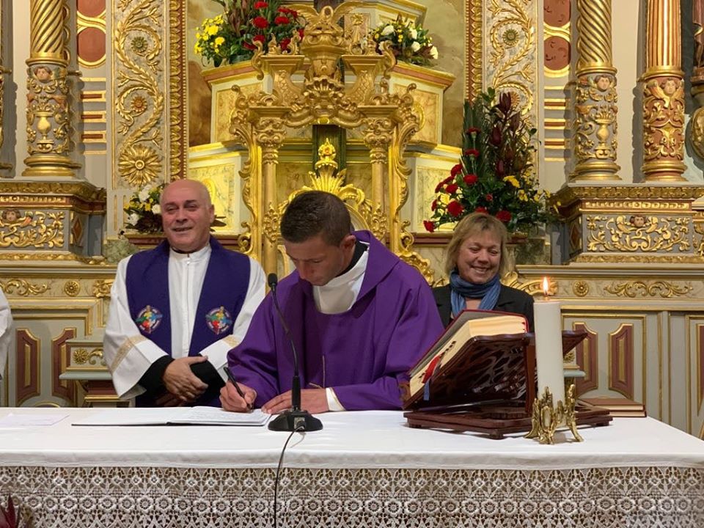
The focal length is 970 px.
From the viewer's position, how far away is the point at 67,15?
24.7ft

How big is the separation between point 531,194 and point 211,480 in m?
4.74

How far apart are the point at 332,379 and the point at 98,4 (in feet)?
16.9

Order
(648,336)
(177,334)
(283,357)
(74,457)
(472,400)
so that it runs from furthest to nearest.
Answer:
(648,336), (177,334), (283,357), (472,400), (74,457)

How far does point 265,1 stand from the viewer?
7137 millimetres

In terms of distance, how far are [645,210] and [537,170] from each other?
93 centimetres

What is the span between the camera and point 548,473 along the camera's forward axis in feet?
7.47

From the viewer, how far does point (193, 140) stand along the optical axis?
762cm

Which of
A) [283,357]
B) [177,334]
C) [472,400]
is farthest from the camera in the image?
[177,334]

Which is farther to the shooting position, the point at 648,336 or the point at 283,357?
the point at 648,336

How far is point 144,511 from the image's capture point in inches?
90.8

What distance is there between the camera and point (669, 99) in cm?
713

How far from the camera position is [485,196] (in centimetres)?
649

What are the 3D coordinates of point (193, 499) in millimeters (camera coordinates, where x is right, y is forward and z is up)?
(-380, 2309, -562)

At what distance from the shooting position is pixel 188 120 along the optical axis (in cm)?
759

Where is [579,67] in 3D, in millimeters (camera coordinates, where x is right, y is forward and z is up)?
(1728, 7328, 1489)

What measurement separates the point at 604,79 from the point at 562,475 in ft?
17.9

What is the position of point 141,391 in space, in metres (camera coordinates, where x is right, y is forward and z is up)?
(-0.97, 4.45, -0.59)

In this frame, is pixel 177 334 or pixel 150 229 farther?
pixel 150 229

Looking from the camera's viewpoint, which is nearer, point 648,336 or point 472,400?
point 472,400

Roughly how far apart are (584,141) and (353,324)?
417 centimetres

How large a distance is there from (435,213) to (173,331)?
2.51 metres

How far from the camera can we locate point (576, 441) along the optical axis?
8.09ft
